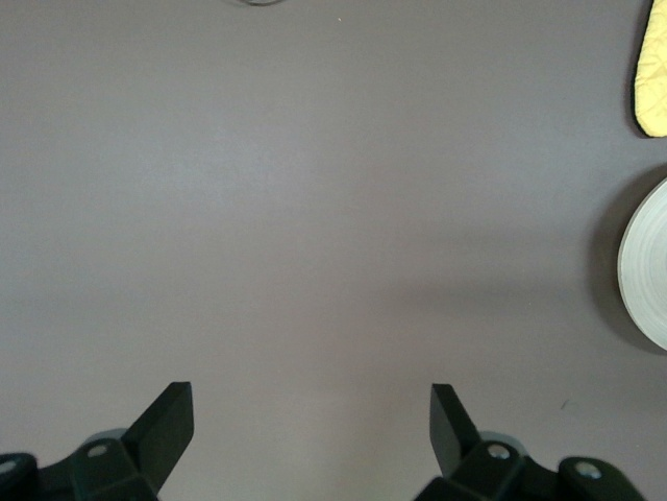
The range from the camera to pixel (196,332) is 64.5 cm.
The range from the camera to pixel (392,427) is 65.6 cm.
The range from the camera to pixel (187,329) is 64.5 cm.
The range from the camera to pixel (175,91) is 59.5 cm.
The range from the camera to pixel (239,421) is 66.4 cm.
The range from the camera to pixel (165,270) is 63.3 cm.
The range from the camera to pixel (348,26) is 57.5 cm.
